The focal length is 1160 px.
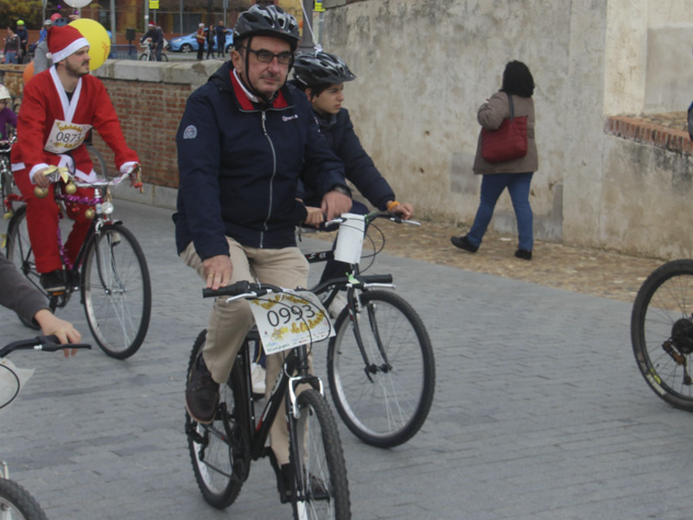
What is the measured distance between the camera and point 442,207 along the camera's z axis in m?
13.2

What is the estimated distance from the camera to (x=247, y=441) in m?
4.38

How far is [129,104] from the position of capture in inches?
580

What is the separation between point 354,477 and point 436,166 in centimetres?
836

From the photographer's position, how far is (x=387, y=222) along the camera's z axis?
43.4ft

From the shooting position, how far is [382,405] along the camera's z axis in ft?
18.1

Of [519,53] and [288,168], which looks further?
[519,53]

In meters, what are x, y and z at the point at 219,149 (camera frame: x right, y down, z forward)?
(-0.48, -0.42, 4.38)

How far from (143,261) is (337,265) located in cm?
157

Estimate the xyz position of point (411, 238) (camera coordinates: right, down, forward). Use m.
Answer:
(0.68, -0.23, 12.36)

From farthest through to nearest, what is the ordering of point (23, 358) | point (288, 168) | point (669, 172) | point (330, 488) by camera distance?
point (669, 172), point (23, 358), point (288, 168), point (330, 488)

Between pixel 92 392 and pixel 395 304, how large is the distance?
2086 mm

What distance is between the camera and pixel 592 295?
9.60 meters

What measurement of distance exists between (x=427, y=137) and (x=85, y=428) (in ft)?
26.7

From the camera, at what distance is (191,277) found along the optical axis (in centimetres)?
985

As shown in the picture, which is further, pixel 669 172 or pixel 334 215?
pixel 669 172

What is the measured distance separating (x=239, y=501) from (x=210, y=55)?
51961mm

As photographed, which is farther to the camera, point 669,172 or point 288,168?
point 669,172

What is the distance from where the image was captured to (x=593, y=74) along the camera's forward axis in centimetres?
1138

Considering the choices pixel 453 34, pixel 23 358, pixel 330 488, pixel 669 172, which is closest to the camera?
pixel 330 488

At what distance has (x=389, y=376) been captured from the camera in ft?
17.6

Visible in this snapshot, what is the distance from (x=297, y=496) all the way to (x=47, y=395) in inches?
114

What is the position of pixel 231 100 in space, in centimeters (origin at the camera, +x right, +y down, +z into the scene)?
(-44, -61, 444)
